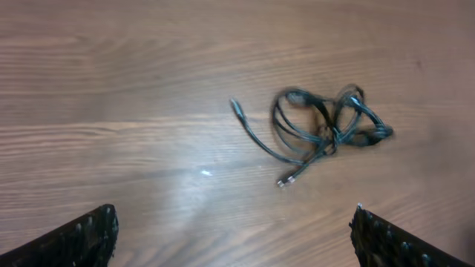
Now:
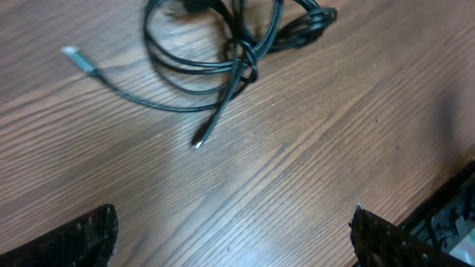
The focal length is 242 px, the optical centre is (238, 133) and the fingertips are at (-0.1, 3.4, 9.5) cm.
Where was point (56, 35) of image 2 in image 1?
[228, 91]
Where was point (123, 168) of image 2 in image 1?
[231, 178]
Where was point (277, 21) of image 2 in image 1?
[356, 124]
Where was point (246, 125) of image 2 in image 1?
[316, 184]
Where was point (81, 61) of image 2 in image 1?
[236, 107]
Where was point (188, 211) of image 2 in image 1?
[259, 229]
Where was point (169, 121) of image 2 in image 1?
[268, 160]
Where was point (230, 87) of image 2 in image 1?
[315, 153]
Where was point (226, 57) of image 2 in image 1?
[316, 134]
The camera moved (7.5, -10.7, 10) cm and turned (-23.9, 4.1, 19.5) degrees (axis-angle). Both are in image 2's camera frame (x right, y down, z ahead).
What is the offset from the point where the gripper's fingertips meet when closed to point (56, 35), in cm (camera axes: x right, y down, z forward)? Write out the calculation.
In image 1: (228, 91)
Lens distortion: small
Corrected for the turn = (228, 91) rotated by (23.9, -4.1, -19.5) degrees = (172, -17)
Parallax in x = 172 - 56 = 116 px
Pixels from centre = 172 - 238 = -66 px
Depth = (focal length · move right - pixels from centre · move ahead) / parallax = (242 · 7.5 - (-66) · 10) / 116 = (1815 - (-660)) / 116 = 2475 / 116 = 21.3 cm
Right of the camera ≈ -16.2 cm
Down from the camera ≈ -8.8 cm
From the fingertips = (right, down, depth) - fingertips = (-16.2, -8.8, 21.3) - (-0.1, 3.4, 9.5) = (-16.1, -12.2, 11.8) cm
Is that point where the fingertips would close? no
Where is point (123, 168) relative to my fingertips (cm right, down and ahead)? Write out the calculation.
In image 1: (231, 178)
Lens distortion: small
Corrected for the turn = (231, 178) rotated by (23.9, -4.1, -19.5) degrees = (212, 80)
Parallax in x = 212 - 123 = 89 px
Pixels from centre = 212 - 238 = -26 px
Depth = (focal length · move right - pixels from centre · move ahead) / parallax = (242 · 7.5 - (-26) · 10) / 89 = (1815 - (-260)) / 89 = 2075 / 89 = 23.3 cm
Right of the camera = (x - centre x) · depth / focal length = (123 - 238) · 23.3 / 242 = -11.1 cm
Down from the camera = (y - centre y) · depth / focal length = (168 - 133) · 23.3 / 242 = 3.4 cm
From the fingertips = (right, down, depth) - fingertips = (-11.1, 3.4, 23.3) - (-0.1, 3.4, 9.5) = (-11.0, 0.0, 13.8) cm
Is that point where the fingertips would close? no
